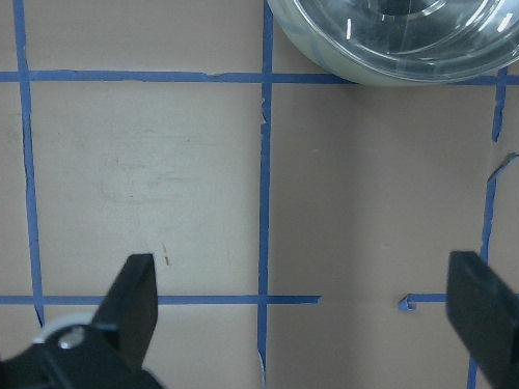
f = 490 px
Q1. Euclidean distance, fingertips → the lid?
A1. 34 cm

